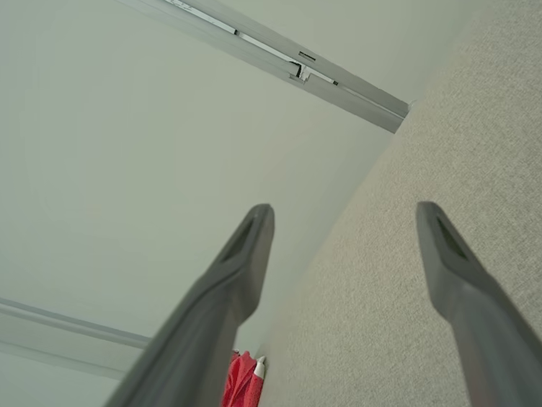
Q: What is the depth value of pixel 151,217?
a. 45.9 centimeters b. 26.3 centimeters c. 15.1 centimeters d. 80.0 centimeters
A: d. 80.0 centimeters
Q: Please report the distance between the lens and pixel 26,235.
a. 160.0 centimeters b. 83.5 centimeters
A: b. 83.5 centimeters
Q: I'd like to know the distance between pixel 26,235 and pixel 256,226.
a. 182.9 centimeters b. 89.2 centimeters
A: b. 89.2 centimeters
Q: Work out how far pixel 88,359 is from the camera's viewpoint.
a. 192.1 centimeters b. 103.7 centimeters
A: b. 103.7 centimeters
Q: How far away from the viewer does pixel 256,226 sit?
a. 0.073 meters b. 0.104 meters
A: b. 0.104 meters
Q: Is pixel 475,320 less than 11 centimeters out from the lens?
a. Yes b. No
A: a. Yes
